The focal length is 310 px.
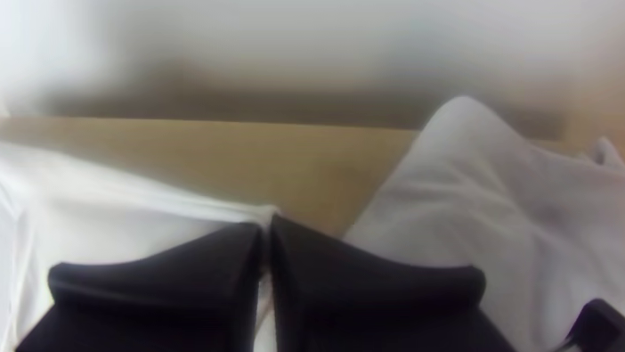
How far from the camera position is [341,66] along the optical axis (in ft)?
1.22

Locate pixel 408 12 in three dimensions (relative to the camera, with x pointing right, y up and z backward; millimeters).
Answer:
(115, 180, -299)

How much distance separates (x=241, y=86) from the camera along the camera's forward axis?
0.42 m

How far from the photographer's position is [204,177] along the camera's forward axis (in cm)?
18.7

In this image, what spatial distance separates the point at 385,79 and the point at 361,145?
22.1cm

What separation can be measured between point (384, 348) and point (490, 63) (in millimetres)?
398

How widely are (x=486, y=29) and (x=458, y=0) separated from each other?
53 mm

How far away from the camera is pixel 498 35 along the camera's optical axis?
11.57 inches

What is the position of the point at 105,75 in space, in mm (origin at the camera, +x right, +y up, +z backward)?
(-376, 179, -444)

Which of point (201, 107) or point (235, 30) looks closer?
point (235, 30)

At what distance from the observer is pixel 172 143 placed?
0.21 metres

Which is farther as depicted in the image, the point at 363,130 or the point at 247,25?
the point at 247,25

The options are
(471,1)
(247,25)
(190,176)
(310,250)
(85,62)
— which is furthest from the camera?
(85,62)

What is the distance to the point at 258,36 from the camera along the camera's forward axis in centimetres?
35.4

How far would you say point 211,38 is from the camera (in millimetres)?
365

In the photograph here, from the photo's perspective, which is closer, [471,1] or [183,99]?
[471,1]

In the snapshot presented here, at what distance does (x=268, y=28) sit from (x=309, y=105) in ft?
0.42

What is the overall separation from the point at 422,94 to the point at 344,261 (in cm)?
37.7

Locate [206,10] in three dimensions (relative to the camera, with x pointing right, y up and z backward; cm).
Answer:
(-12.9, 20.9, -32.9)

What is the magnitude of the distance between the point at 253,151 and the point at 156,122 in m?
0.10

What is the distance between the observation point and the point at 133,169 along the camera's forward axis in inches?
7.71

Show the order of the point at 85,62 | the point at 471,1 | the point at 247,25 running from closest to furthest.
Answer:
the point at 471,1 → the point at 247,25 → the point at 85,62

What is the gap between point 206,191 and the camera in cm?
17.9
